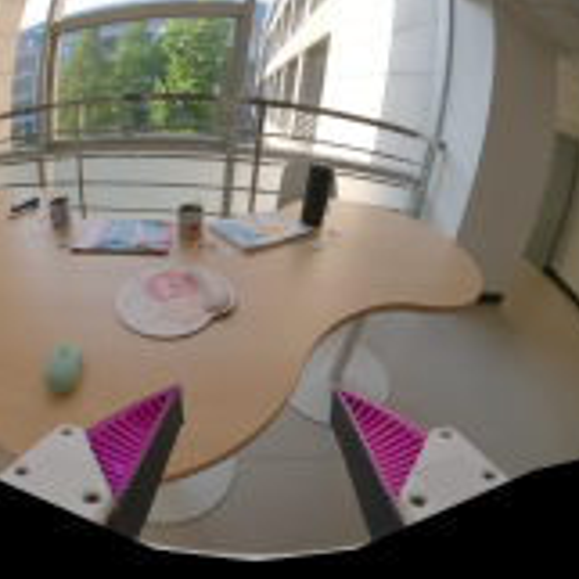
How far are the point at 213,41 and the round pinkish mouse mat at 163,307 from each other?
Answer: Approx. 6.5 ft
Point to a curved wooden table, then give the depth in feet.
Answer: 285,307, 2.2 ft
